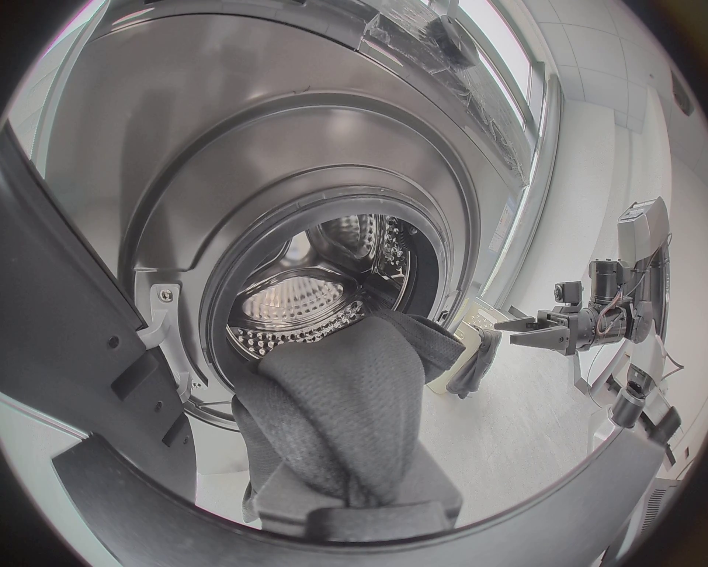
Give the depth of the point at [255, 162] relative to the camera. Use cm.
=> Approximately 10.0 cm.
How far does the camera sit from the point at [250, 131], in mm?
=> Approximately 87 mm.
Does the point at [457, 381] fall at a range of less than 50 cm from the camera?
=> No.
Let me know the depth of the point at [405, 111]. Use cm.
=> Approximately 11.7 cm.
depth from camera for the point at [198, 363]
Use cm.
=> Approximately 14.3 cm.
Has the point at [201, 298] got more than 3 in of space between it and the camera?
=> Yes.
